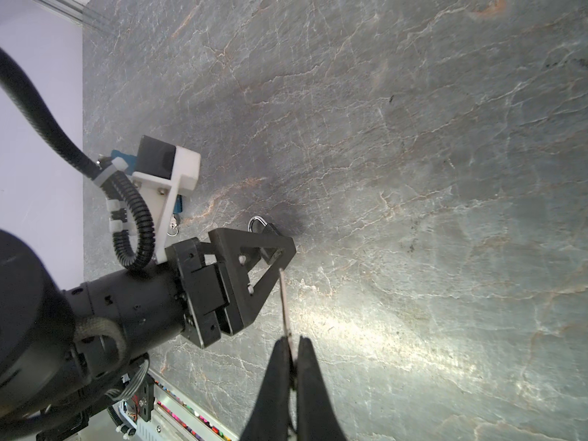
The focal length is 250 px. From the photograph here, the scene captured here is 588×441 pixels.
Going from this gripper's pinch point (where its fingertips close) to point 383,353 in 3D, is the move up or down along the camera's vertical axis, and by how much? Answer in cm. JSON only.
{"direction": "down", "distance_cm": 5.7}

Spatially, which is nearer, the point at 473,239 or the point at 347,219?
the point at 473,239

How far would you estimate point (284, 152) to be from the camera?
0.857 feet

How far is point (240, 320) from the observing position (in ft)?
0.550

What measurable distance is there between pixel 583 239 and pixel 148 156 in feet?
0.939

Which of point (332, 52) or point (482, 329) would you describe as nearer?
point (482, 329)

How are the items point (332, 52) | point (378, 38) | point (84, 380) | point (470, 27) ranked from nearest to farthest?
point (84, 380) → point (470, 27) → point (378, 38) → point (332, 52)

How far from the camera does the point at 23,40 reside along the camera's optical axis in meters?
0.543

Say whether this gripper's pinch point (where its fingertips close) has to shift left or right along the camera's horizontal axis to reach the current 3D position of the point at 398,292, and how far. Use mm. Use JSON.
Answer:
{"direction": "right", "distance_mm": 87}

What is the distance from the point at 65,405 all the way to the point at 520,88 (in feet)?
1.067

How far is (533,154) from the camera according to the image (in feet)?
0.512

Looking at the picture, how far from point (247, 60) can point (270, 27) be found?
0.042 m

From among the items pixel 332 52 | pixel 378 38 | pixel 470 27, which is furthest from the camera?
pixel 332 52

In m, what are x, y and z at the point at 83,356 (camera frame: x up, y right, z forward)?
(-0.069, -0.115, 0.135)

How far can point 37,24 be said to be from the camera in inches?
21.97

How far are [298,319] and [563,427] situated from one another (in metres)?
0.191

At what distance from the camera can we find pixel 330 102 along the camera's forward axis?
0.230 m

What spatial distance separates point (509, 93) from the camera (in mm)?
161

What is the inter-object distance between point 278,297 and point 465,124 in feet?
0.726

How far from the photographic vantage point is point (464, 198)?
0.177 m

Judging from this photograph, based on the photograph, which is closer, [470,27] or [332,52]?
[470,27]

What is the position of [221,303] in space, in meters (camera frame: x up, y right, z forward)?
(-0.051, -0.048, 0.164)

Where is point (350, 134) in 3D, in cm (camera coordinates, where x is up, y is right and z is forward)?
(7.3, 5.1, 22.1)

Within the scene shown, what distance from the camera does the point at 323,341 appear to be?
0.801ft

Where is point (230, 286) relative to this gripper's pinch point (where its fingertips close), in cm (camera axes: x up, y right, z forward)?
(0.6, -4.0, 7.1)

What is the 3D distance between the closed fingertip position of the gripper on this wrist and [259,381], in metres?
0.238

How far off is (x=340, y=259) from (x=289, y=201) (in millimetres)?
77
